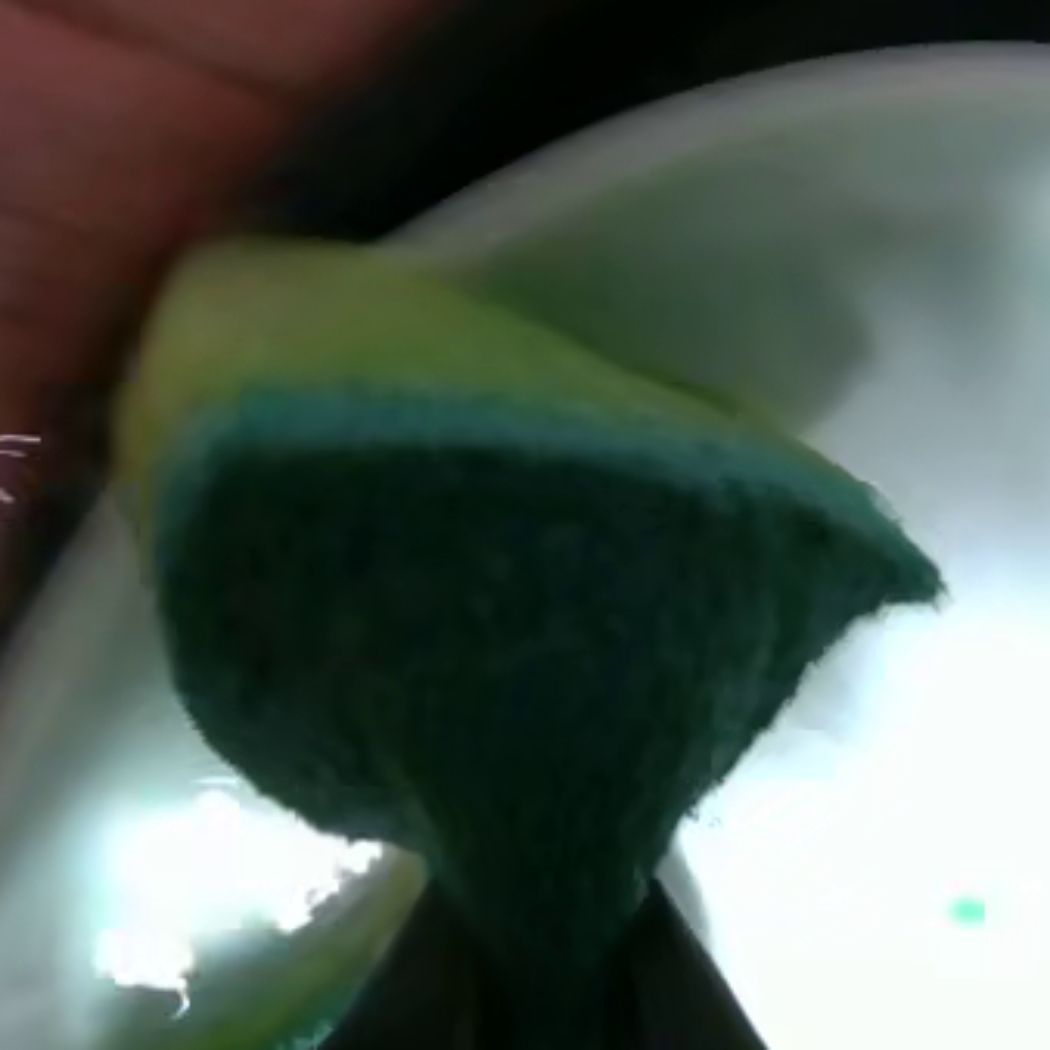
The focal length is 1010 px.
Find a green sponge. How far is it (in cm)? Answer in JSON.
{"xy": [511, 635], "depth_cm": 7.8}
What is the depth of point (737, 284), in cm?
9.9
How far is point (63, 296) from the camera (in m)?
0.090
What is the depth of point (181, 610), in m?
0.086
